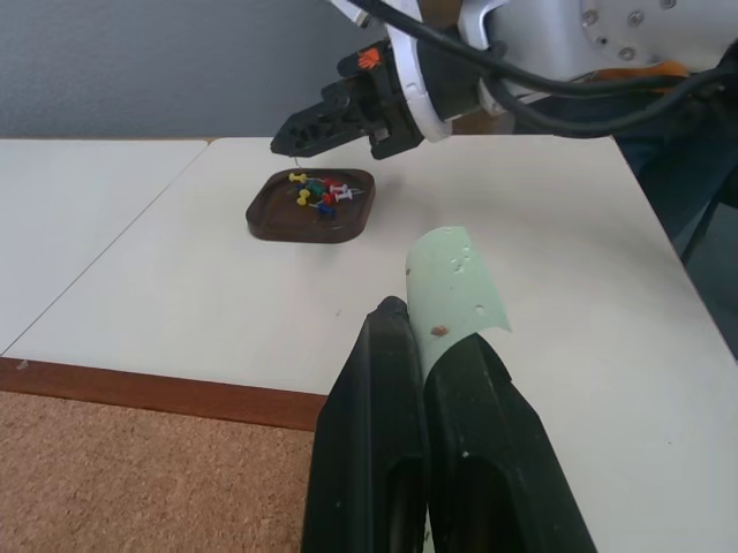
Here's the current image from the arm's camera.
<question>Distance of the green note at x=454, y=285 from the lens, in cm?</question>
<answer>8.7</answer>
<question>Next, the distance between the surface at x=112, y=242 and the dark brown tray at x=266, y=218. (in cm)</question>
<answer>12.4</answer>
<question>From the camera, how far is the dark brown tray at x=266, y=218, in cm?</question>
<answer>34.3</answer>
